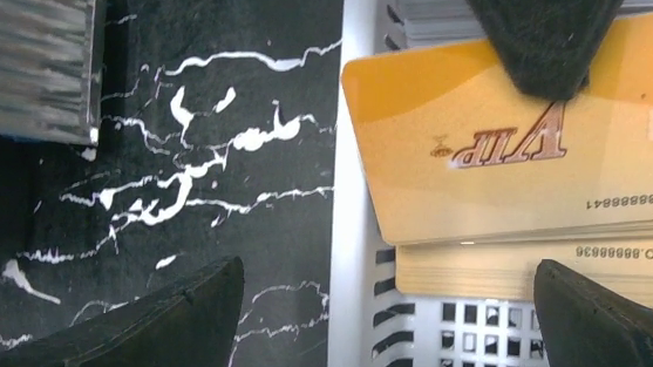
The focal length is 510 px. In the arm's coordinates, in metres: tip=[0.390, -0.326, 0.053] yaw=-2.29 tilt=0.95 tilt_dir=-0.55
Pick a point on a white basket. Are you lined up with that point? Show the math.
White basket: at (394, 331)
Where the gripper would land if lowered vertically: (391, 268)
Error right in the picture ≈ -0.003 m
Error up in the picture ≈ -0.022 m
Picture right, in the arm's axes = (cos(yaw), sin(yaw)) = (cos(-2.29), sin(-2.29)) = (-0.659, -0.752)
Picture up, in the arm's axes = (-sin(yaw), cos(yaw)) = (0.752, -0.659)
Move = error right · picture right + error up · picture up = -0.003 · (-0.659, -0.752) + (-0.022) · (0.752, -0.659) = (-0.015, 0.017) m
Goal = tip + move = (0.390, -0.326) + (-0.015, 0.017) = (0.375, -0.309) m
Distance to move = √((-0.015)² + 0.017²) = 0.023 m
Lined up (within 0.02 m)? 0.023 ≥ 0.02, so no
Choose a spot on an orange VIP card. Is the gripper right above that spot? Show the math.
Orange VIP card: at (497, 164)
Where the gripper would land if lowered vertically: (391, 268)
Error right in the picture ≈ 0.033 m
Error up in the picture ≈ 0.028 m
Picture right, in the arm's axes = (cos(yaw), sin(yaw)) = (cos(-2.29), sin(-2.29)) = (-0.659, -0.752)
Picture up, in the arm's axes = (-sin(yaw), cos(yaw)) = (0.752, -0.659)
Move = error right · picture right + error up · picture up = 0.033 · (-0.659, -0.752) + 0.028 · (0.752, -0.659) = (-0.001, -0.043) m
Goal = tip + move = (0.390, -0.326) + (-0.001, -0.043) = (0.389, -0.369) m
Distance to move = √((-0.001)² + (-0.043)²) = 0.043 m
Lined up (within 0.02 m)? 0.043 ≥ 0.02, so no
